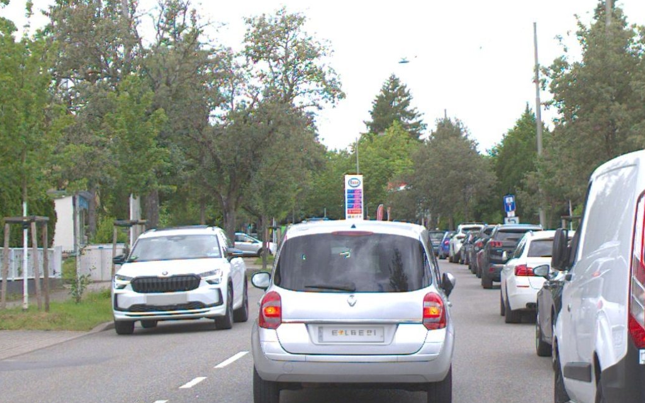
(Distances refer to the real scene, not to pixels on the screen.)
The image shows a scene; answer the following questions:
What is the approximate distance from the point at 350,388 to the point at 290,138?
5498 cm

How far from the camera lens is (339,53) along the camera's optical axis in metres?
72.3

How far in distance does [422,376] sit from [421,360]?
12 cm

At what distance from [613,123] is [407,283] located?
117 ft

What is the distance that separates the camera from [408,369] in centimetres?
1676

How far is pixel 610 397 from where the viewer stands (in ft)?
43.7

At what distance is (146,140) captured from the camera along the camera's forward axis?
4874 centimetres

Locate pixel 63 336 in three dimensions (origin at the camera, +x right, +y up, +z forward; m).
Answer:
(-4.16, -2.15, 34.56)

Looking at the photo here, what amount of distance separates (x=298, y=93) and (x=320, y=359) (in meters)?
52.6

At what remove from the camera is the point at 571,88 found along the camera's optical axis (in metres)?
52.1

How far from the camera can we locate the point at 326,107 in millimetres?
70511

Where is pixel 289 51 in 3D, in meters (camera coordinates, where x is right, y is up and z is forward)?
(-1.11, 5.09, 73.68)

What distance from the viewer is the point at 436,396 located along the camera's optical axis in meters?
17.5

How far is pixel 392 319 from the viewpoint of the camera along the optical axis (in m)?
16.8

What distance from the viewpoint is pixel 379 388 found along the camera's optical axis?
16822 mm

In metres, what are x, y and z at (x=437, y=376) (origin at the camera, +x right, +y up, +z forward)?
(0.89, -1.36, 16.82)
